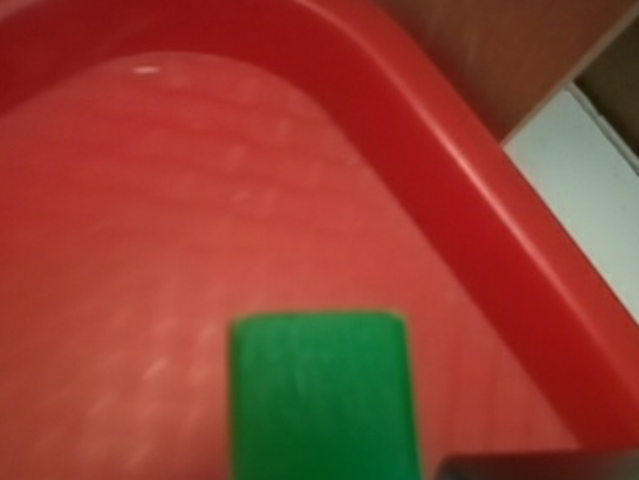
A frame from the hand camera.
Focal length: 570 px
> Say the depth of pixel (x=412, y=137). [mm] Answer in JSON.
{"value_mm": 114}
> Estimate how far from the lens pixel (x=436, y=146) is. [mm] Answer in JSON.
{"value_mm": 111}
> So how far is pixel (x=252, y=219) from pixel (x=412, y=137) in mm? Answer in JSON.
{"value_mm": 36}
> What's the 3D distance pixel (x=36, y=158) to pixel (x=258, y=24) in mm? Answer in JSON.
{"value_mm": 52}
> Distance of pixel (x=45, y=21) relative to pixel (x=356, y=14) in mm? Answer in JSON.
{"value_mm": 60}
> Pixel (x=356, y=14) — depth in mm? Answer in JSON.
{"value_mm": 116}
